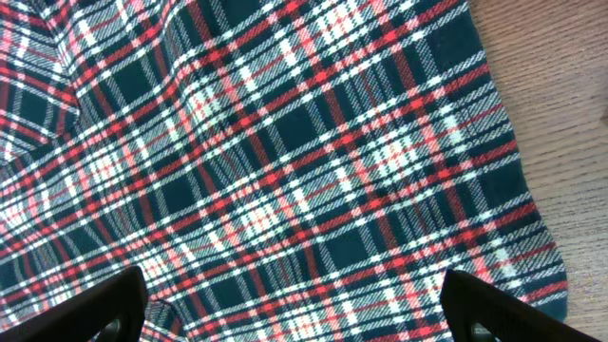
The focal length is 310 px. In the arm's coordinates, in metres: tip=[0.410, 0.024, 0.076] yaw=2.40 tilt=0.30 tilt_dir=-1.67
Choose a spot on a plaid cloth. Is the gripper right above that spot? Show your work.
Plaid cloth: at (258, 147)
Where the gripper would land: (328, 204)
Offset right in the picture ≈ -0.041 m
Offset up in the picture ≈ 0.032 m
Picture right, in the arm's axes = (cos(yaw), sin(yaw)) = (cos(2.40), sin(2.40)) = (-0.737, 0.675)
Picture up, in the arm's axes = (-sin(yaw), cos(yaw)) = (-0.675, -0.737)
Move = offset right × picture right + offset up × picture up = -0.041 × (-0.737, 0.675) + 0.032 × (-0.675, -0.737) = (0.009, -0.051) m
New position = tip + move = (0.410, 0.024) + (0.009, -0.051) = (0.419, -0.027) m
Length of the move = √(0.009² + (-0.051)²) = 0.052 m
Lined up (within 0.02 m)? 0.052 ≥ 0.02, so no
